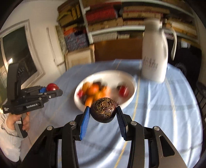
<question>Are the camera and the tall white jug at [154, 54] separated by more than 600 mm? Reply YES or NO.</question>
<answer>NO</answer>
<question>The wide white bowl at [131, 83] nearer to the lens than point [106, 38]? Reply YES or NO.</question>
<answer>YES</answer>
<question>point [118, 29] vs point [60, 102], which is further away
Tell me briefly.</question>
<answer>Point [118, 29] is further.</answer>
